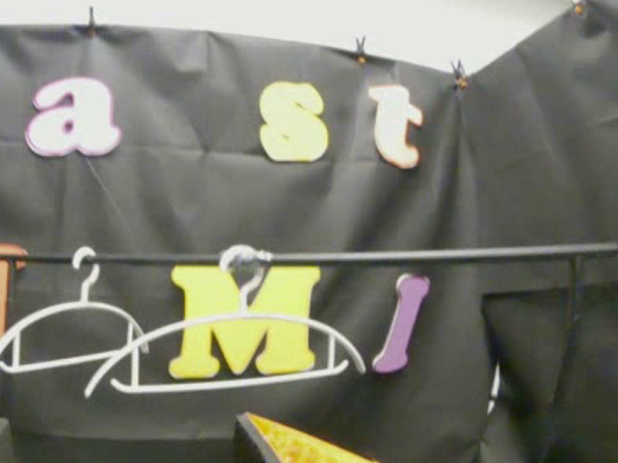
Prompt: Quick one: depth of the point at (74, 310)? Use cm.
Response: about 78.5 centimeters

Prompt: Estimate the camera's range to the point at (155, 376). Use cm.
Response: about 86.3 centimeters

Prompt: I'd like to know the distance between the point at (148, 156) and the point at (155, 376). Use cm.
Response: about 54.8 centimeters

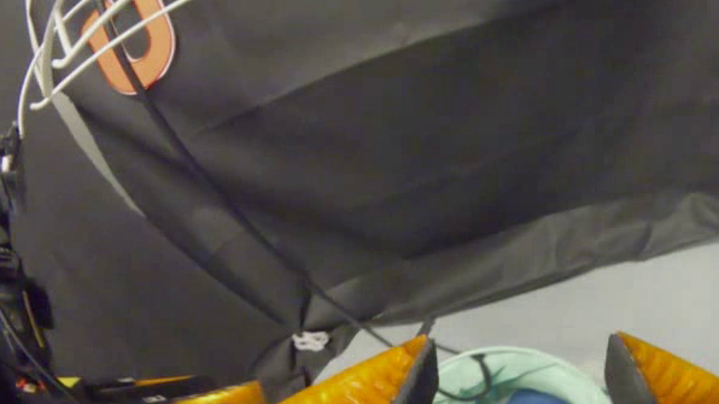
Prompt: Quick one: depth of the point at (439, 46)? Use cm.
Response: about 64.1 centimeters

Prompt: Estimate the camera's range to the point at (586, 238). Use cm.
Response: about 96.0 centimeters

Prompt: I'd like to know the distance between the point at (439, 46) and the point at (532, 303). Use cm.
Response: about 85.1 centimeters

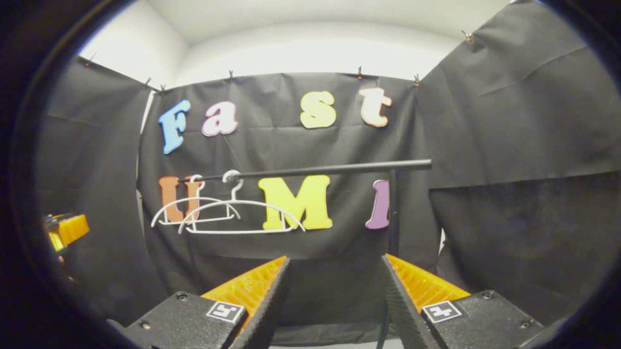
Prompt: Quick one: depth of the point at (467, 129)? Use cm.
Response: about 65.8 centimeters

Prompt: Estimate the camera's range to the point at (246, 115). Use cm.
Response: about 99.9 centimeters

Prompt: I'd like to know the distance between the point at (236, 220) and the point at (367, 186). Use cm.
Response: about 69.2 centimeters

